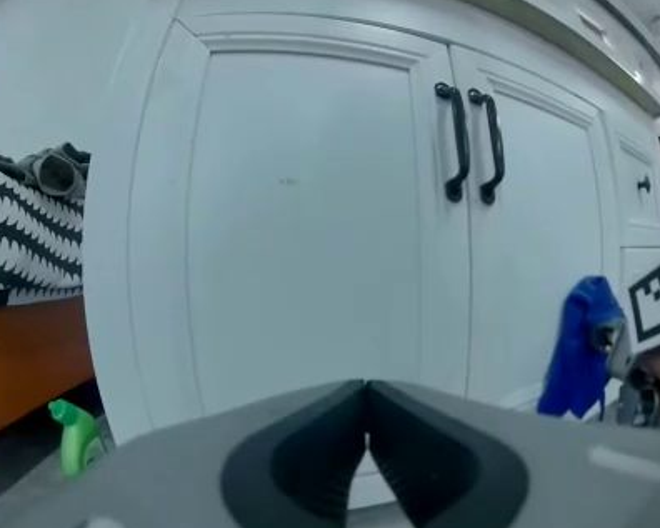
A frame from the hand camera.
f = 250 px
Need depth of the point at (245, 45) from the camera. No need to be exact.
18 cm or so.

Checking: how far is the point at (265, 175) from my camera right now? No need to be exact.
The point at (265, 175) sits about 19 cm away.

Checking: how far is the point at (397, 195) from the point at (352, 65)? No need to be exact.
Roughly 13 cm.

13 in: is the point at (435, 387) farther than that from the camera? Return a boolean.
false

